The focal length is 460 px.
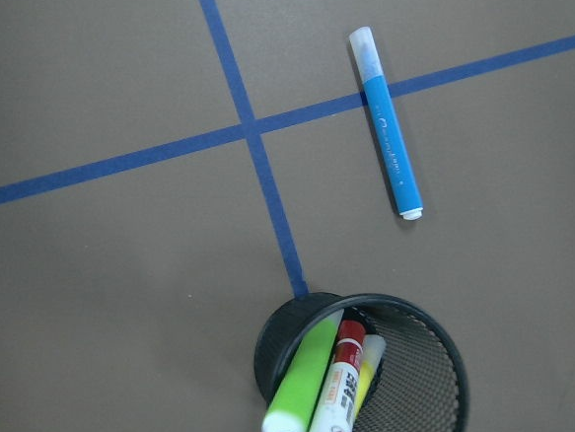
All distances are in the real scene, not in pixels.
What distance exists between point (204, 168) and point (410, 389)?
181 millimetres

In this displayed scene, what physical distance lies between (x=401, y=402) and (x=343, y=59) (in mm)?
224

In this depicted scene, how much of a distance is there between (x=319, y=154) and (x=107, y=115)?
138mm

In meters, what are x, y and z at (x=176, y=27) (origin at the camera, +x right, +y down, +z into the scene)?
(-0.074, -0.125, 0.298)

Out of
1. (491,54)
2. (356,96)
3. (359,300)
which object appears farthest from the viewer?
(491,54)

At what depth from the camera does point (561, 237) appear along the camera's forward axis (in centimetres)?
32.9

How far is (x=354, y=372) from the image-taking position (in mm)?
211

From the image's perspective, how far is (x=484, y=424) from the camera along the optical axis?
11.99 inches

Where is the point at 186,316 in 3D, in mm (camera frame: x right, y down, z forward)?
(-62, 62, 279)

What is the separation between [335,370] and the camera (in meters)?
0.21

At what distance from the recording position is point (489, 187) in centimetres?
32.4

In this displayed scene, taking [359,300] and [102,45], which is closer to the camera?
[359,300]

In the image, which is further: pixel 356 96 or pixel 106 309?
pixel 356 96

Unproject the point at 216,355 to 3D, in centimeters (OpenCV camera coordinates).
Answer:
(-4.4, 8.6, 28.0)

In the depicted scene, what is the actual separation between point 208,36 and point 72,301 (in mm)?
189

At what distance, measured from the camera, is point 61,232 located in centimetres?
27.3

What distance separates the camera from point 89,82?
28.5 centimetres

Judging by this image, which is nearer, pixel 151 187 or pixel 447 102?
pixel 151 187

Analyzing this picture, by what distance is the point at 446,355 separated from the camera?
24.4 cm

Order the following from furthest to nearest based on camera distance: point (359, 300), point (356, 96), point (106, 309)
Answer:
point (356, 96) → point (106, 309) → point (359, 300)

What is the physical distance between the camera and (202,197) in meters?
0.29

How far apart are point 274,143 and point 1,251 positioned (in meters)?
0.18

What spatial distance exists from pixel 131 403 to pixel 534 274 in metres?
0.28
